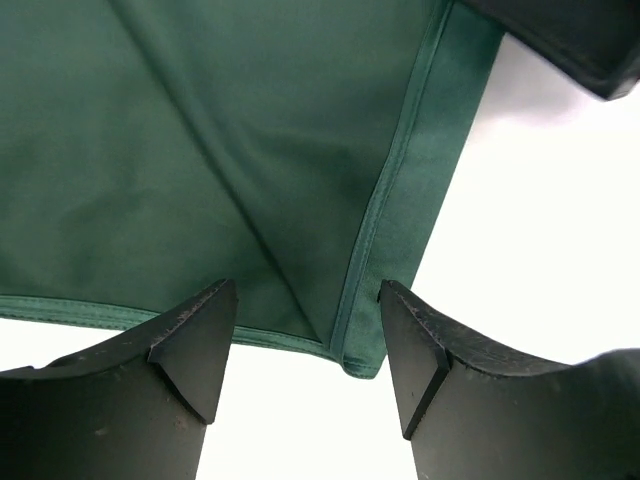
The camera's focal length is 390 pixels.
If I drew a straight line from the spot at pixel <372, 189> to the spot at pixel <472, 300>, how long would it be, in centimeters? 9.2 centimeters
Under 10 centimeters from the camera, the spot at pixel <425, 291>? no
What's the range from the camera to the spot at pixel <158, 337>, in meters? 0.090 meters
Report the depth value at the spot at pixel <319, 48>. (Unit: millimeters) 171 millimeters
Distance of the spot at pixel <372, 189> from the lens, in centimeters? 19.3 centimeters
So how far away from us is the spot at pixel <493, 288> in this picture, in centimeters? 22.5 centimeters
